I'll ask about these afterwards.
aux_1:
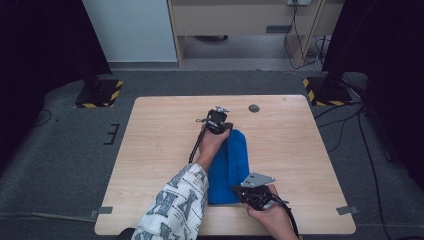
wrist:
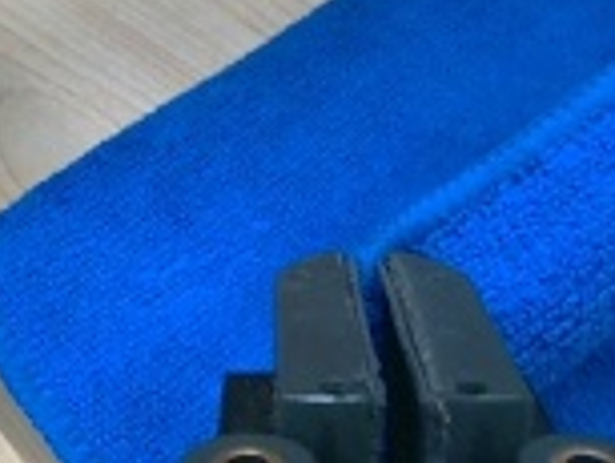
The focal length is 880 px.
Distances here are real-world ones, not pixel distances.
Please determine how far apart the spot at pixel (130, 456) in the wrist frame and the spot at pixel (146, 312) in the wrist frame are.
0.029 m

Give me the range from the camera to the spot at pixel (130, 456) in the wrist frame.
0.150 m

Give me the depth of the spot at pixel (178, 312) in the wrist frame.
0.168 m

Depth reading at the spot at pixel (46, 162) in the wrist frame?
0.194 m

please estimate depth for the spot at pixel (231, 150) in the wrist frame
0.192 m

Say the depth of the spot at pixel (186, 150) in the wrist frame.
0.192 m

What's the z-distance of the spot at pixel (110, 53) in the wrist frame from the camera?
0.214 m

